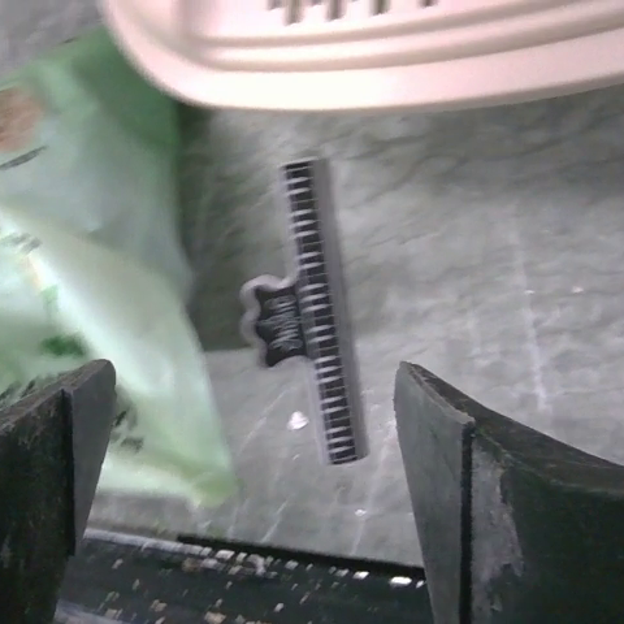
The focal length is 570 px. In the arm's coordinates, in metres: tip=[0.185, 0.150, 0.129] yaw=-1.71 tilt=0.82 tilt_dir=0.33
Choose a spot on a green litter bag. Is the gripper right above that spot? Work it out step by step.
Green litter bag: pixel (65, 272)
Where the gripper would land: (385, 310)
Gap right in the image ≈ -0.094 m
Gap up in the image ≈ 0.023 m
Image right, in the arm's axes = (cos(yaw), sin(yaw)) = (cos(-1.71), sin(-1.71)) = (-0.139, -0.990)
Image up, in the arm's axes = (-sin(yaw), cos(yaw)) = (0.990, -0.139)
Move = gap right × image right + gap up × image up = -0.094 × (-0.139, -0.990) + 0.023 × (0.990, -0.139) = (0.036, 0.090) m
New position = tip + move = (0.185, 0.150) + (0.036, 0.090) = (0.221, 0.240) m
Length of the move = √(0.036² + 0.090²) = 0.097 m
Lined up (within 0.02 m)? 0.097 ≥ 0.02, so no
